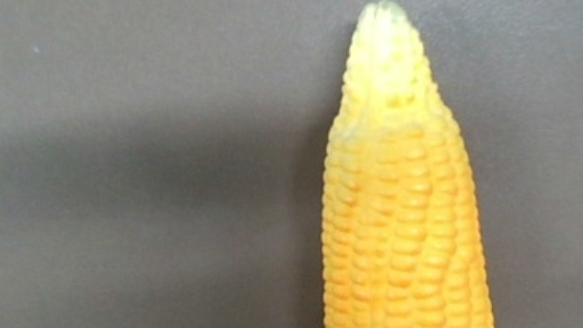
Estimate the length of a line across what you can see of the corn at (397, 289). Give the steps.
True size ≈ 4.3 cm
Edges: (326, 294), (485, 283)
Size in the image = √((485 - 326)² + (294 - 283)²) = 159 px
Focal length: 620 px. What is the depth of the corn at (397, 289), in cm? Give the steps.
Distance = focal length × true size / size in the image = 620 × 4.3 / 159 = 16.8 cm
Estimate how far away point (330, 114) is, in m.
0.18
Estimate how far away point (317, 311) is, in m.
0.20
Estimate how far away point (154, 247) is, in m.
0.19
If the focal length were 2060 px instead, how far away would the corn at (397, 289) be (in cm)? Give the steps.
Distance = focal length × true size / size in the image = 2060 × 4.3 / 159 = 55.7 cm
